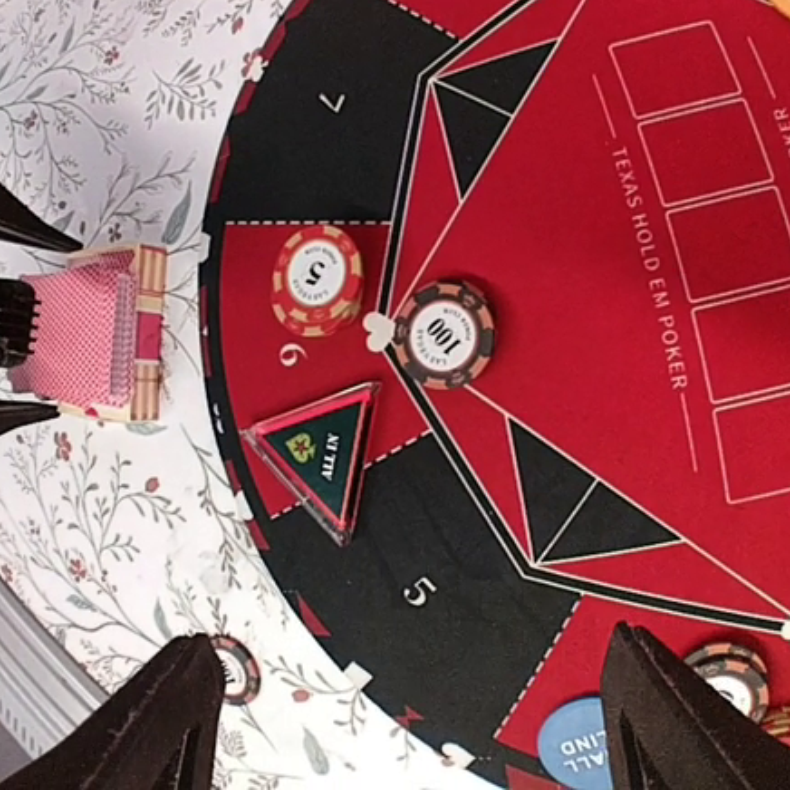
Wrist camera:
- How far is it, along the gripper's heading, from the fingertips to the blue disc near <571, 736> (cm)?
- Something like 6.2 cm.
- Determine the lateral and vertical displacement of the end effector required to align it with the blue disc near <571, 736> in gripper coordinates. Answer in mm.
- Go 68 mm to the right and 143 mm down.
